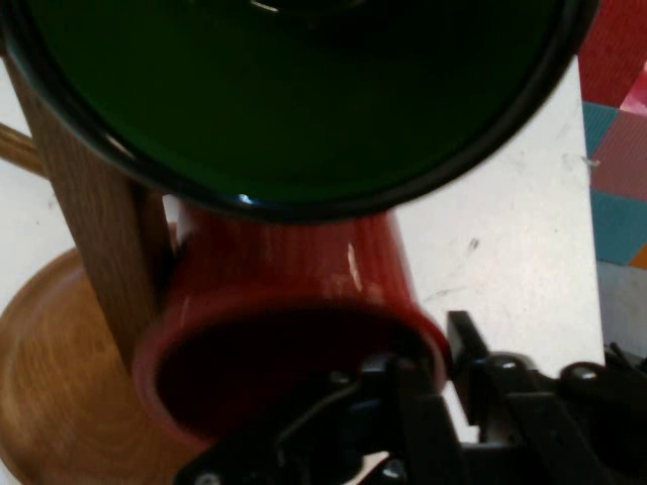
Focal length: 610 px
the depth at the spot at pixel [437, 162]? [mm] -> 108
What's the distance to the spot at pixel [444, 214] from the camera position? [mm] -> 365
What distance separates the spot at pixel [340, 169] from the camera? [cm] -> 11.9
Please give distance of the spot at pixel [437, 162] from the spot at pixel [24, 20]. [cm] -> 7.0
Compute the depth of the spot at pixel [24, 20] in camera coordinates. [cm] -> 9.4
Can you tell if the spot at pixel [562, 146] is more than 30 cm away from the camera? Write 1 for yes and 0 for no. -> 1
